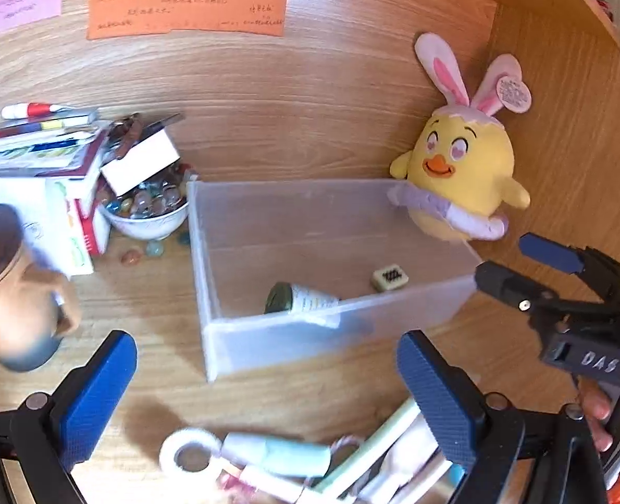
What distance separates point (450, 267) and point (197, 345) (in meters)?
0.26

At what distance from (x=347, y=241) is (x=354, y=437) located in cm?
22.9

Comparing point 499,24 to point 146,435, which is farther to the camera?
point 499,24

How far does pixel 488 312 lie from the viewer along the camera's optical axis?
339 mm

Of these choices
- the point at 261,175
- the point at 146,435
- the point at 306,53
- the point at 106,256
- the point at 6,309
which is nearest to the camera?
the point at 6,309

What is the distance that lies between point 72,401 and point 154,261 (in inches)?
10.40

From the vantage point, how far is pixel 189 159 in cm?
35.2

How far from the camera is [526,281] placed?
14.7 centimetres

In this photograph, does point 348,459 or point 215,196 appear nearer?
point 348,459

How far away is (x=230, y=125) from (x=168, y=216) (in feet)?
0.45

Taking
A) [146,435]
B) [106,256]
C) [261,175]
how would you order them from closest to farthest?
[146,435]
[106,256]
[261,175]

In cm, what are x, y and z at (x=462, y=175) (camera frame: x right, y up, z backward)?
(18.3, 8.8, -34.2)

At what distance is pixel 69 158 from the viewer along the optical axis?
0.611 feet

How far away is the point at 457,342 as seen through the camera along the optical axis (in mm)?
299

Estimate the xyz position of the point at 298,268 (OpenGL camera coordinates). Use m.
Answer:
(-0.012, -0.017, -0.334)

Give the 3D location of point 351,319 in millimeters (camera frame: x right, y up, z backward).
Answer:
(31, -48, -227)

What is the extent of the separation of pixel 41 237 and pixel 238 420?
20.8 centimetres

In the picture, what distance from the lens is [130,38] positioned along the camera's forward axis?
23.3 centimetres

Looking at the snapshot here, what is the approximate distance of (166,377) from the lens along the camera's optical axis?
21.7 centimetres

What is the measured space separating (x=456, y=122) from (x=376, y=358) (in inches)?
11.34

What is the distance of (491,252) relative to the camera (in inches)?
17.05

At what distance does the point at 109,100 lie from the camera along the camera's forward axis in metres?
0.27

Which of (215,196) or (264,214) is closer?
(215,196)
